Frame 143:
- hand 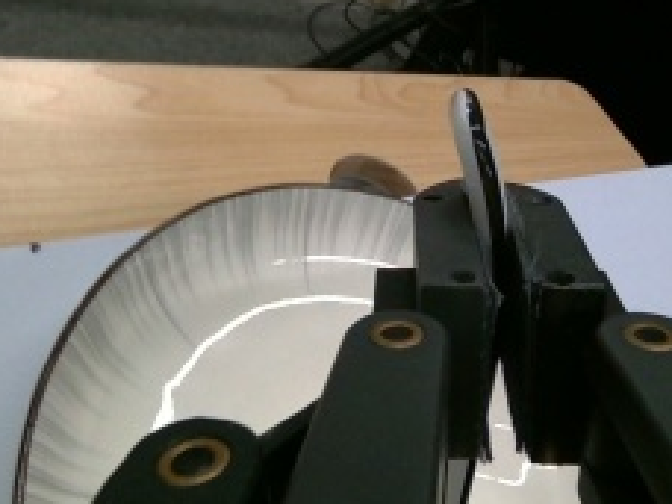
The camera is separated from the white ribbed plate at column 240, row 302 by 201 mm.
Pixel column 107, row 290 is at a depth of 165 mm.
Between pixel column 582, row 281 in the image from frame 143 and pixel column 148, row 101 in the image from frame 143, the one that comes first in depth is pixel column 582, row 281 in the image from frame 143.
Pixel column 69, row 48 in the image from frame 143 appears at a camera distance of 1234 mm.
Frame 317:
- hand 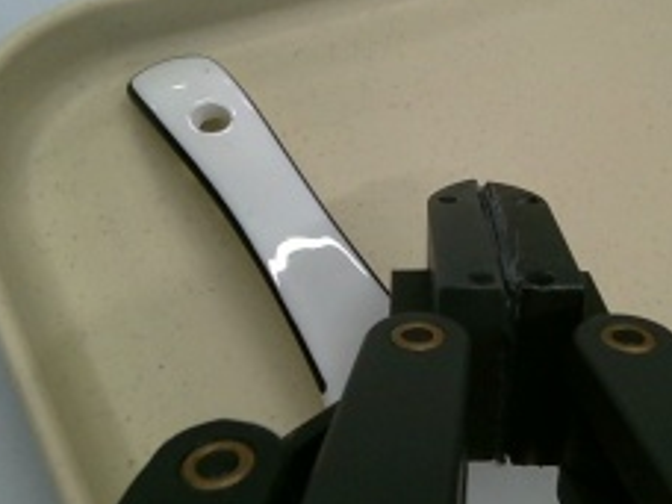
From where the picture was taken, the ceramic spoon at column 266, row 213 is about 115 mm away.
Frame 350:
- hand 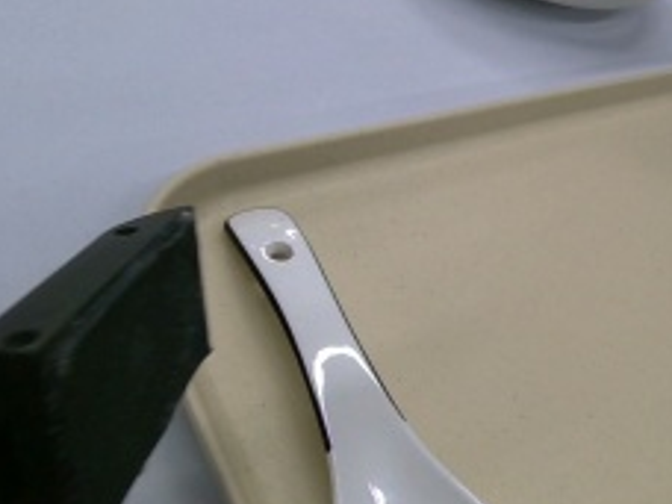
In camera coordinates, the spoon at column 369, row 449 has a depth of 141 mm.
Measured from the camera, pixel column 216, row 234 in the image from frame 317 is 118 mm away.
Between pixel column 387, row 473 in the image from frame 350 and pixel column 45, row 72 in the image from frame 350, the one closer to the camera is pixel column 387, row 473 in the image from frame 350.
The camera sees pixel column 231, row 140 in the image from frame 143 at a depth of 289 mm.
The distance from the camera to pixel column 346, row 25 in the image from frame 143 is 1647 mm.
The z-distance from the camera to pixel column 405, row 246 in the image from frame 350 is 182 mm.
